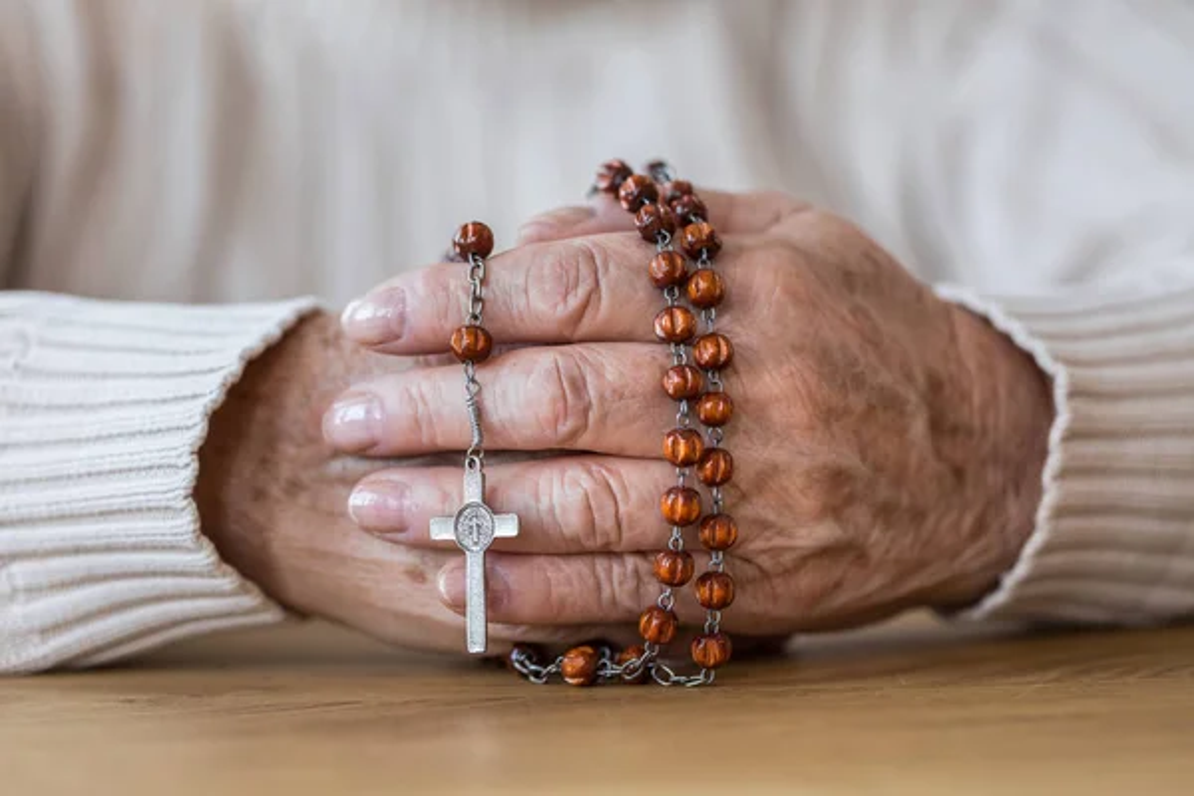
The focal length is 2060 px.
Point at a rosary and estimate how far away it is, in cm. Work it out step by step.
Position in the image: (681, 442)
Opposite edges: (609, 681), (649, 164)
Size in pixels = √((649 − 609)² + (681 − 164)²) = 519 px
True size ≈ 10.7 cm
Depth = focal length × true size ÷ size in pixels = 2060 × 10.7 ÷ 519 = 42.5 cm
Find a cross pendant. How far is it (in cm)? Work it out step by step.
Position in the image: (474, 548)
Opposite edges: (474, 466), (474, 651)
Size in pixels = 651 − 466 = 185 px
True size ≈ 3.8 cm
Depth = focal length × true size ÷ size in pixels = 2060 × 3.8 ÷ 185 = 42.3 cm
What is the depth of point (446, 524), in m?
0.418
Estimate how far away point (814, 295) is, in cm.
44.8
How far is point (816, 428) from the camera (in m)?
0.438
